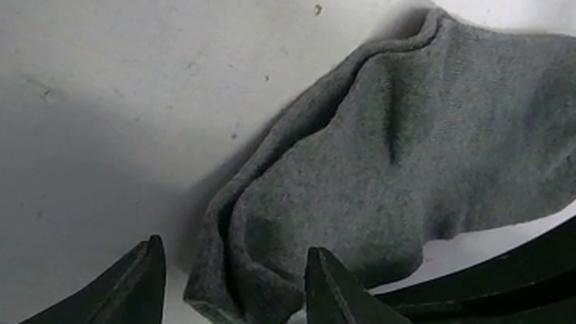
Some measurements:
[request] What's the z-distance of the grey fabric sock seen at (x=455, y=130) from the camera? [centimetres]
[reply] 22 centimeters
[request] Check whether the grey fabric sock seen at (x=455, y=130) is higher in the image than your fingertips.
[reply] Yes
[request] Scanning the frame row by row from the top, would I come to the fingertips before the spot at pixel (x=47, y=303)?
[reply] Yes
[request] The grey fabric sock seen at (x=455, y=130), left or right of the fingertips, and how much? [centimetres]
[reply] Right 7 centimeters
